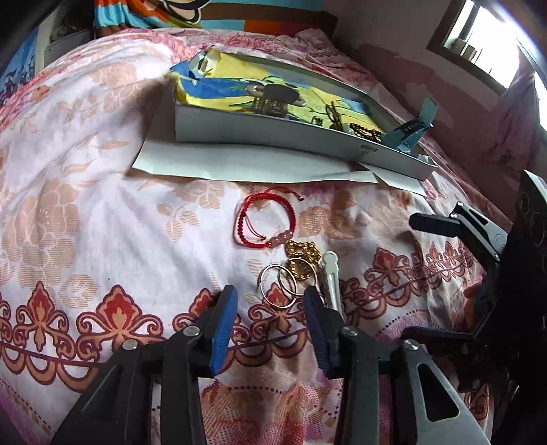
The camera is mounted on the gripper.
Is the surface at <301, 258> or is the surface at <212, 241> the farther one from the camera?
the surface at <301, 258>
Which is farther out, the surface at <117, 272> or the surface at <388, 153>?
the surface at <388, 153>
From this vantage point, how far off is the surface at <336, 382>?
10.6 cm
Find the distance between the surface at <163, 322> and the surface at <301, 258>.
10.9 cm
